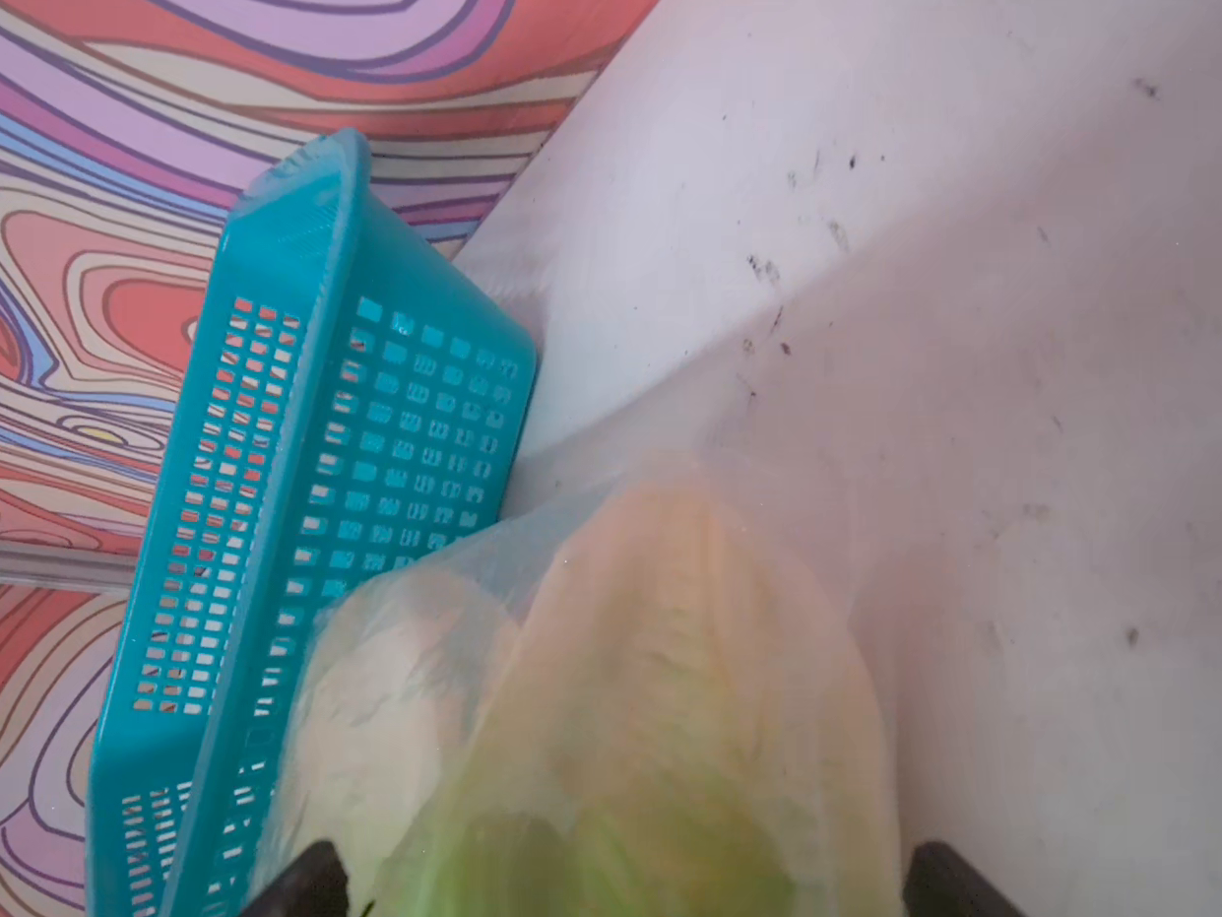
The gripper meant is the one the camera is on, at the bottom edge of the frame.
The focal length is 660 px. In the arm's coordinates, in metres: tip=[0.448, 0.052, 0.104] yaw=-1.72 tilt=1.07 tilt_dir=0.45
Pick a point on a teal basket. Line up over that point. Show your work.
Teal basket: at (358, 376)
Going straight down, the gripper lands at: (912, 835)
Gap right in the picture ≈ -0.143 m
Gap up in the picture ≈ 0.135 m
Picture right, in the arm's axes = (cos(yaw), sin(yaw)) = (cos(-1.72), sin(-1.72)) = (-0.149, -0.989)
Picture up, in the arm's axes = (-sin(yaw), cos(yaw)) = (0.989, -0.149)
Move = gap right × picture right + gap up × picture up = -0.143 × (-0.149, -0.989) + 0.135 × (0.989, -0.149) = (0.155, 0.121) m
Target = tip + move = (0.448, 0.052) + (0.155, 0.121) = (0.603, 0.173) m
Length of the move = √(0.155² + 0.121²) = 0.197 m
Lined up already (within 0.02 m)? 0.197 ≥ 0.02, so no
